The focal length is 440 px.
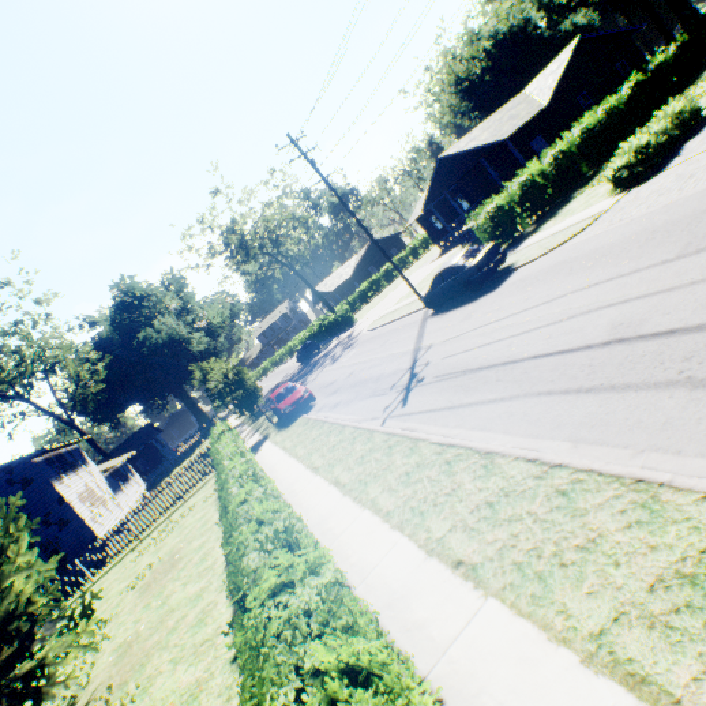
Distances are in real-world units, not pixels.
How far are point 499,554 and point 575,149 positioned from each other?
25529 mm

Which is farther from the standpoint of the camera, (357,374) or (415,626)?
(357,374)

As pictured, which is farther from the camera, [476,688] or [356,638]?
[476,688]

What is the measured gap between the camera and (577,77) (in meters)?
30.4

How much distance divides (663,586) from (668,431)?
2.16 metres

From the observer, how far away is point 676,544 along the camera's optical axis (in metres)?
4.20

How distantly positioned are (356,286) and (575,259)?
194ft

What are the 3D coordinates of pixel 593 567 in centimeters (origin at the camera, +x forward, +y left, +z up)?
(455, -231, -207)

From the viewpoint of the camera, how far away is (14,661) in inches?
441

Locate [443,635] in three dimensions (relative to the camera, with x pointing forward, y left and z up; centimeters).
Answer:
(507, -97, -309)

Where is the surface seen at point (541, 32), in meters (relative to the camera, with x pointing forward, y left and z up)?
(54.63, -23.69, 40.68)

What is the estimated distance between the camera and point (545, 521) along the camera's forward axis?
5.44 m

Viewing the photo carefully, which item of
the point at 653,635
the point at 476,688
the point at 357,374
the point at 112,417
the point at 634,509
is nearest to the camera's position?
the point at 653,635

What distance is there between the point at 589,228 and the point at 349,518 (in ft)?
40.8

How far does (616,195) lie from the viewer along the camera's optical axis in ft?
51.8

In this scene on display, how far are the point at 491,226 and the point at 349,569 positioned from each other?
1859 centimetres

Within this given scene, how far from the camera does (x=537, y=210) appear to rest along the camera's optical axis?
2282 cm

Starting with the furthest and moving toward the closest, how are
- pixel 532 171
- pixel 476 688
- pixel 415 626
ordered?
pixel 532 171
pixel 415 626
pixel 476 688

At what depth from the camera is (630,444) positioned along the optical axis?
18.8ft

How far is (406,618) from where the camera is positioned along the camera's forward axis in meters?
5.67

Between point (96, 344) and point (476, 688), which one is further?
point (96, 344)

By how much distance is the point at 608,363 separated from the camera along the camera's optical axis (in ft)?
24.7

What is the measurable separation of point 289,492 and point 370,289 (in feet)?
162
